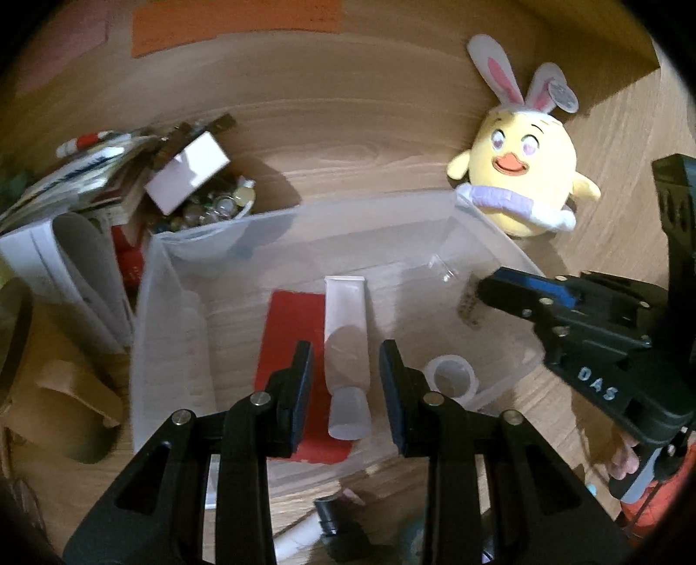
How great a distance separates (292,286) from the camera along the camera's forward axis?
0.23 meters

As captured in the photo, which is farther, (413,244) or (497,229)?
(413,244)

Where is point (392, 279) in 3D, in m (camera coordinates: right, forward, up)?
(0.041, 0.245, 0.001)

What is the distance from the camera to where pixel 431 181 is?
0.37 meters

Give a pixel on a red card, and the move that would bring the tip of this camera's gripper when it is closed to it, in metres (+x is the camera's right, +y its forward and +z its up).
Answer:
[292, 330], offset (-0.039, 0.052, 0.000)

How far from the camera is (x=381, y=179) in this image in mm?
338

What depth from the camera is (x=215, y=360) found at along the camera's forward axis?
0.569 feet

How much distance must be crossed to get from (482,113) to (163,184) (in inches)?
16.09

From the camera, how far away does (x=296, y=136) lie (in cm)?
25.7

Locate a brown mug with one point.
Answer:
[65, 413]

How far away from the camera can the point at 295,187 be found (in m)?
0.30

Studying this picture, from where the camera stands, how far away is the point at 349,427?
0.382 ft

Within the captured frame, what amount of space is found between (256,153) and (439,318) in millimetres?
248

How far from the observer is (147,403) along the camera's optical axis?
8.1cm

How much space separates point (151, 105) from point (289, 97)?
14.5cm

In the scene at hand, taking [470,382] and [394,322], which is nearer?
[470,382]

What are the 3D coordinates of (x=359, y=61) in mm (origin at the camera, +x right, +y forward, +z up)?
(12, 213, 233)

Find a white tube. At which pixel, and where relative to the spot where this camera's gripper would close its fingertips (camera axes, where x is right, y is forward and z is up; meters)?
[346, 343], offset (-0.001, 0.043, -0.007)

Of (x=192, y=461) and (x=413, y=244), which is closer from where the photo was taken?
(x=192, y=461)

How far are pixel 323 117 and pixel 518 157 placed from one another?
0.745 feet

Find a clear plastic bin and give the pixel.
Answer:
[161, 313]
